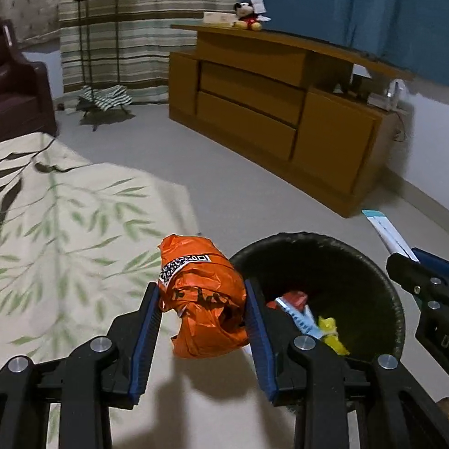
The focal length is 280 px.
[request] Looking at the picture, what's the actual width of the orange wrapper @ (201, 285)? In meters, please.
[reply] I'd estimate 0.032 meters.
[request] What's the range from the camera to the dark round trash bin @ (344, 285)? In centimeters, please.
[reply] Close to 36.3 centimeters.
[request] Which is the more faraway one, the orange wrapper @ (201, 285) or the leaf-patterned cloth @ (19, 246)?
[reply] The leaf-patterned cloth sits farther back.
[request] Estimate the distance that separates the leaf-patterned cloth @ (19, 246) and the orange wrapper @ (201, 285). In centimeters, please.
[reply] 18.0 centimeters
